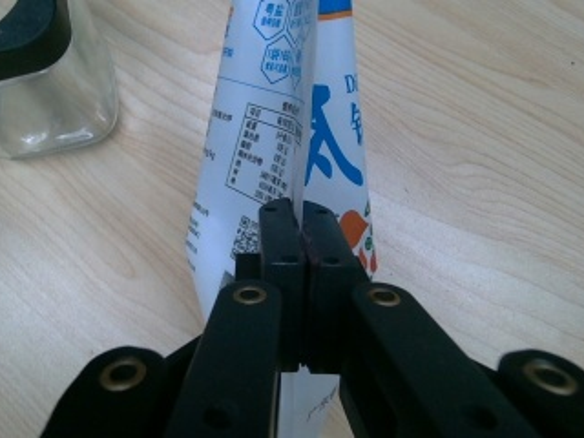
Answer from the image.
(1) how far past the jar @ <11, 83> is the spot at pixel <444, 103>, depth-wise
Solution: ~0.088 meters
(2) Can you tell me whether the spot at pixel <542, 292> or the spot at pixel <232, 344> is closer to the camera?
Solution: the spot at pixel <232, 344>
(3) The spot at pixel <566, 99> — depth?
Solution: ~0.239 meters
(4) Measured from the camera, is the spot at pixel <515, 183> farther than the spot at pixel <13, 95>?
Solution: yes
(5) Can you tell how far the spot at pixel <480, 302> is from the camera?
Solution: ~0.205 meters
